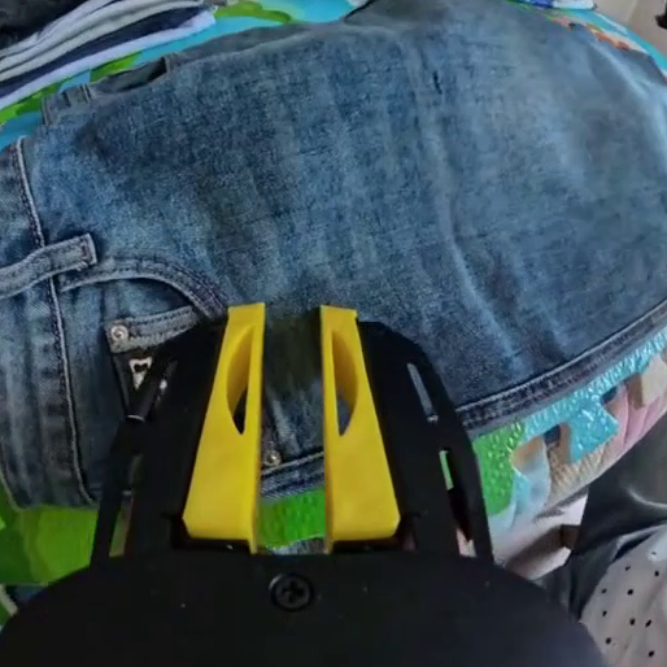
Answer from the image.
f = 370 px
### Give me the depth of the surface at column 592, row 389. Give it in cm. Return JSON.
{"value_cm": 23.0}

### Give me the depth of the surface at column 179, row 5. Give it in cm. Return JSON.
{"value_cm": 34.5}

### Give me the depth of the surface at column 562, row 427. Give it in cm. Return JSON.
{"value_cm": 22.5}

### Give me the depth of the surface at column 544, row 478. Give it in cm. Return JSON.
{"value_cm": 23.0}

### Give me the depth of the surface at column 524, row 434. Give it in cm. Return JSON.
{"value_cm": 21.9}

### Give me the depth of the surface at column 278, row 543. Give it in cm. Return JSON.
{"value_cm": 18.4}

